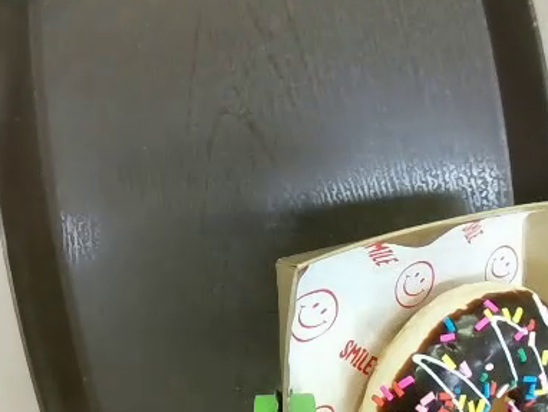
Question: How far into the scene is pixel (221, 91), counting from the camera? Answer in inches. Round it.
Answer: Its depth is about 10 in.

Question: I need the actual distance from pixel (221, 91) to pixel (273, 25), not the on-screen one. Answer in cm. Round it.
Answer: It's about 4 cm.

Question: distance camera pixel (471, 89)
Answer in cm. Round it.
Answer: About 25 cm from the camera.

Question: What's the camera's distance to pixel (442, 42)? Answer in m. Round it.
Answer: Maybe 0.25 m.

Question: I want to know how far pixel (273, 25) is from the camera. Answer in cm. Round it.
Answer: 26 cm.

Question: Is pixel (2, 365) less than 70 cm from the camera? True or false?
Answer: True

